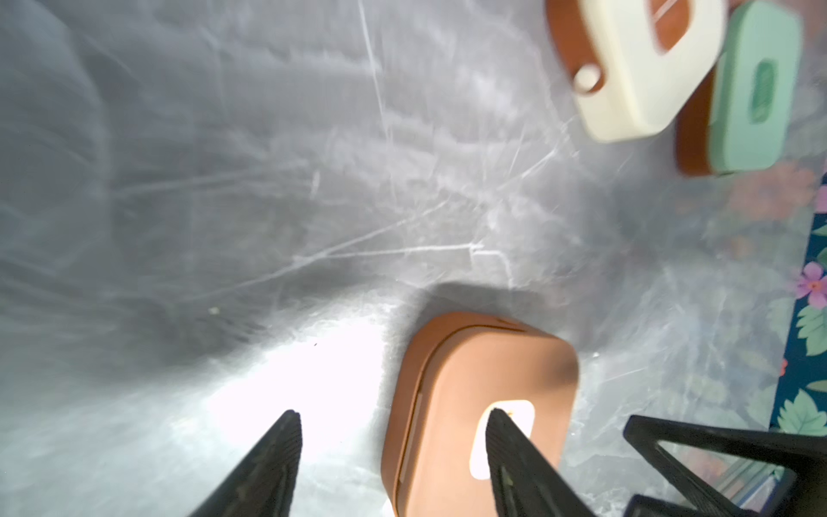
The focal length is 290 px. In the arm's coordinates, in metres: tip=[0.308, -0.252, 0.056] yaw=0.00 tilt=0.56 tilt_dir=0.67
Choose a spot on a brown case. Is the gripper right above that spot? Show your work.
Brown case: at (478, 359)
Where the gripper would land: (356, 361)
Error right in the image ≈ 0.046 m
Error up in the image ≈ 0.005 m
Image right, in the arm's axes = (cos(yaw), sin(yaw)) = (cos(0.00), sin(0.00)) = (1.000, 0.000)
Image up, in the arm's axes = (-sin(yaw), cos(yaw)) = (0.000, 1.000)
Move = error right × image right + error up × image up = 0.046 × (1.000, 0.000) + 0.005 × (0.000, 1.000) = (0.046, 0.005) m
Goal = tip + move = (0.308, -0.252) + (0.046, 0.005) = (0.354, -0.247) m
Length of the move = √(0.046² + 0.005²) = 0.046 m
Lined up (within 0.02 m)? 0.046 ≥ 0.02, so no
